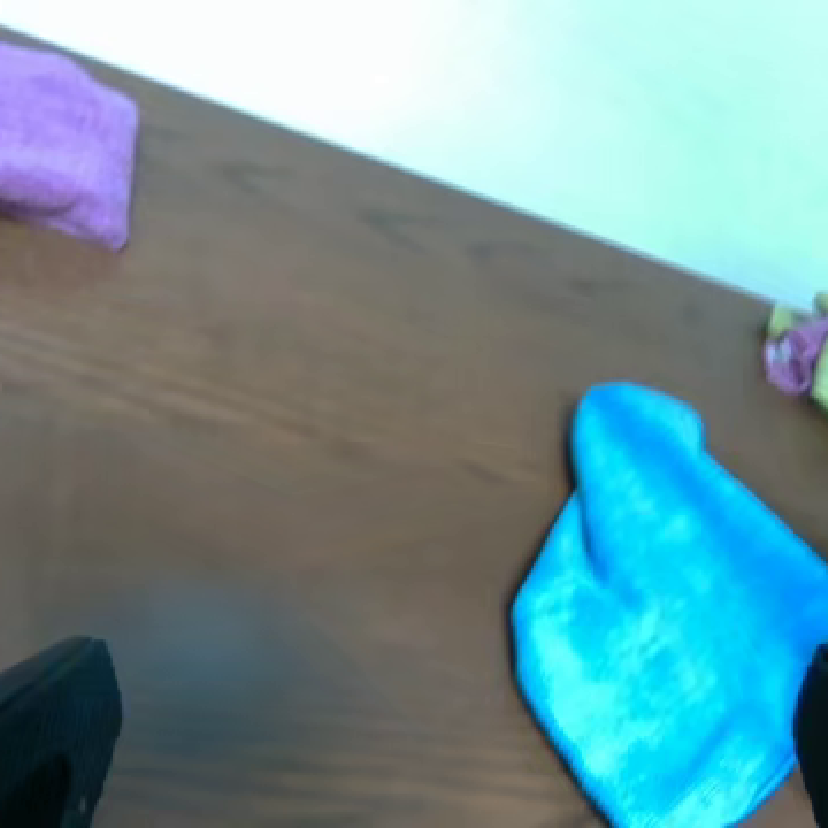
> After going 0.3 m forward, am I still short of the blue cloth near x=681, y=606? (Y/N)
N.
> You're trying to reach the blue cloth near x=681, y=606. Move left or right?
Right.
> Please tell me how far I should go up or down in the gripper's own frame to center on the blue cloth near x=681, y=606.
0.204 m down.
